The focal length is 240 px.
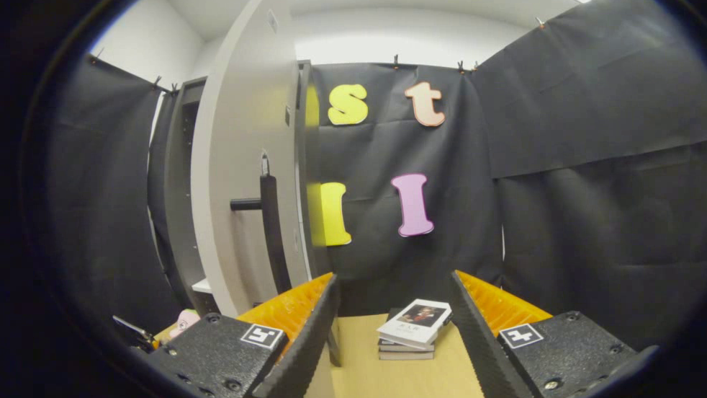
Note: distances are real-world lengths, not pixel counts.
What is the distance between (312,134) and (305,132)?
0.129m

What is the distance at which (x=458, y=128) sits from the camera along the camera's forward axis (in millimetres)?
897

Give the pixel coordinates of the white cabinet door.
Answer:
(246, 160)

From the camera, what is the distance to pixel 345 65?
0.997 metres

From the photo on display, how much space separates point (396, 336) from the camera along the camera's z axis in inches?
20.76

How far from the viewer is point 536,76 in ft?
1.706

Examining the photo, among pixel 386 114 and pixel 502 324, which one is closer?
pixel 502 324

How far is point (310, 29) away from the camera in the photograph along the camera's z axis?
103.0 centimetres

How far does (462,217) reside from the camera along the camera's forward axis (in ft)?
2.878

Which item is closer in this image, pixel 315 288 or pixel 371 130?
pixel 315 288

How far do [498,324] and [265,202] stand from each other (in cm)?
15.4

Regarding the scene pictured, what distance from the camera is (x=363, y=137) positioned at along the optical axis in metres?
0.973

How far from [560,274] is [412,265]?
1.978ft

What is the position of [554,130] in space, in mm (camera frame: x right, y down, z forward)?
(656, -255, 506)

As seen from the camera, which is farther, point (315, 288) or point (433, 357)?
point (433, 357)

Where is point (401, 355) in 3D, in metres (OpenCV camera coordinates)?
(0.112, 0.521, 0.513)

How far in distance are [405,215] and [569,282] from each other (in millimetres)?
720

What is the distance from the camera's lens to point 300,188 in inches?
18.00
